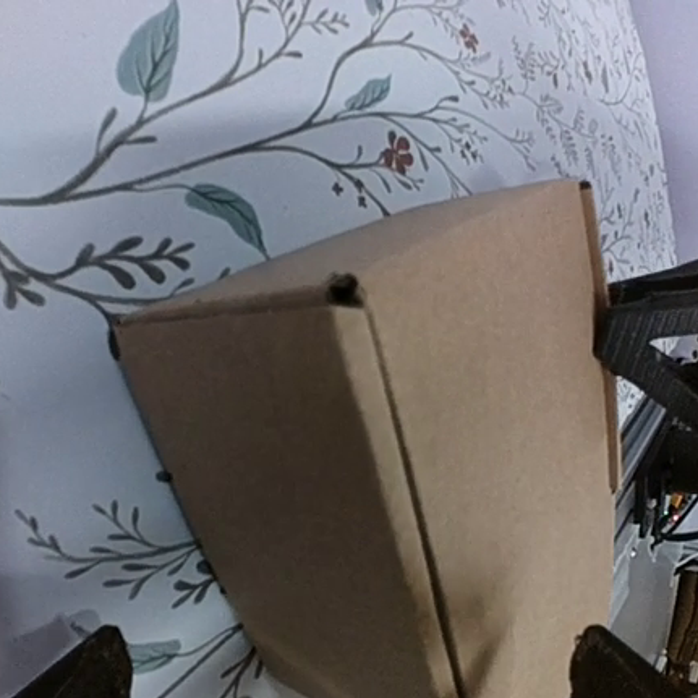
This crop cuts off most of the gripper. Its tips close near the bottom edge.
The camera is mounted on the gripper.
tool tip to the box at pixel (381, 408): 5.3 centimetres.
